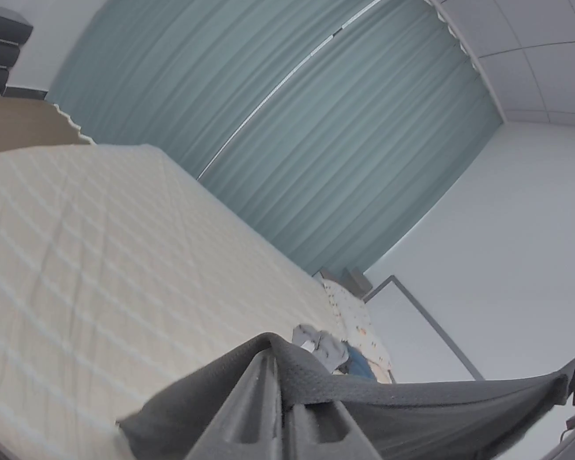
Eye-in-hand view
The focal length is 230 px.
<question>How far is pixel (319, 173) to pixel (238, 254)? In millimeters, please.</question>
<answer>1023 mm</answer>
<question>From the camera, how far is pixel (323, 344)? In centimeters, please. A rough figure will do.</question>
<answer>80 cm</answer>
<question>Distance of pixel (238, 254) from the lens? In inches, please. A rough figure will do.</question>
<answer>42 in</answer>
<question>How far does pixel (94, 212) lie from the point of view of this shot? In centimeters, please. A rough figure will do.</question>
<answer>52 cm</answer>
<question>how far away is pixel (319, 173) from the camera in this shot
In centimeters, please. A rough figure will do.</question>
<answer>177 cm</answer>
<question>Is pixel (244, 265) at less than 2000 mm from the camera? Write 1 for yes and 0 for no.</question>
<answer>1</answer>
